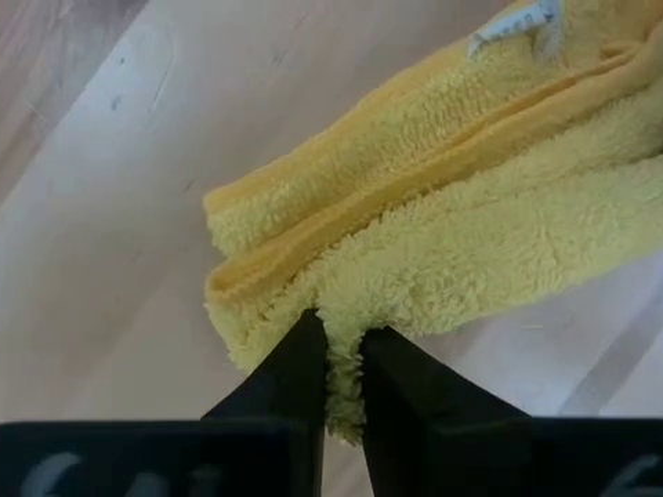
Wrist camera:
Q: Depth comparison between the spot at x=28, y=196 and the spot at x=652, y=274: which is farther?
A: spot at x=652, y=274
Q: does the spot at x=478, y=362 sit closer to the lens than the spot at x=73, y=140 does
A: no
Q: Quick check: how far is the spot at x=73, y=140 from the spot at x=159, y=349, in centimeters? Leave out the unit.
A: 6.3
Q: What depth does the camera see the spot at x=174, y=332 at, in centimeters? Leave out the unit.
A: 12.7
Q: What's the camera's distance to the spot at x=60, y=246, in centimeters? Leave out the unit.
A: 11.6
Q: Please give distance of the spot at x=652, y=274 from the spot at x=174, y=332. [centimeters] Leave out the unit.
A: 16.7
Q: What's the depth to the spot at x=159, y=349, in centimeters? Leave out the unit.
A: 12.7
